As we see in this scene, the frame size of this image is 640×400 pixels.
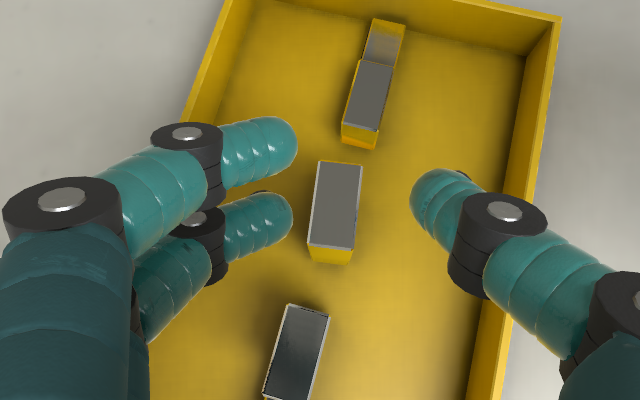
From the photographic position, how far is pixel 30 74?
255 mm

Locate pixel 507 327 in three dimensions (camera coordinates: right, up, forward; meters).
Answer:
(0.075, -0.051, 0.182)

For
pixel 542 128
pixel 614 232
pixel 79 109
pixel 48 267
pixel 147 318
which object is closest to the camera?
pixel 48 267

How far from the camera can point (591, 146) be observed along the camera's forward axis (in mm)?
237

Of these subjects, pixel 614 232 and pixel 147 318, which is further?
pixel 614 232

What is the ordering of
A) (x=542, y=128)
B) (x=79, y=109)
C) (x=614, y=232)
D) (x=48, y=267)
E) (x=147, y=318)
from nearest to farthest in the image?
(x=48, y=267) → (x=147, y=318) → (x=542, y=128) → (x=614, y=232) → (x=79, y=109)

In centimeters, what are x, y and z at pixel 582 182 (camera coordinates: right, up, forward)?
(13.4, 0.9, 23.3)

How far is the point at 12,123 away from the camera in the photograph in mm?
247

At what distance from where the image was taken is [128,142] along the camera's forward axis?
0.243 meters

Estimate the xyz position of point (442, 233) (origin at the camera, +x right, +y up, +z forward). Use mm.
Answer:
(29, -8, 110)

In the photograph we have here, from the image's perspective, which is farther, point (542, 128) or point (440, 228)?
point (542, 128)

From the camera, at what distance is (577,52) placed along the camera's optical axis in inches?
9.89

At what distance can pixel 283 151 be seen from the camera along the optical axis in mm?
115

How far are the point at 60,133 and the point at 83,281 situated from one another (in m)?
0.219

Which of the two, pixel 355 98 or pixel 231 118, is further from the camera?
pixel 231 118

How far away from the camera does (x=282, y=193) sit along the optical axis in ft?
0.755

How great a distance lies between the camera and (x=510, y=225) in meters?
0.097

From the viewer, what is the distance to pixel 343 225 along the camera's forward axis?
175mm

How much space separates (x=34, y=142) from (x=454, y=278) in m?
0.235

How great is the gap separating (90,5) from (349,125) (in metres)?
0.174

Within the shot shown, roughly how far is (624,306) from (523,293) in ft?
0.056

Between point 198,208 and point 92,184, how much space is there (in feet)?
0.085

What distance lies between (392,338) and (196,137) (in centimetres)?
14.8
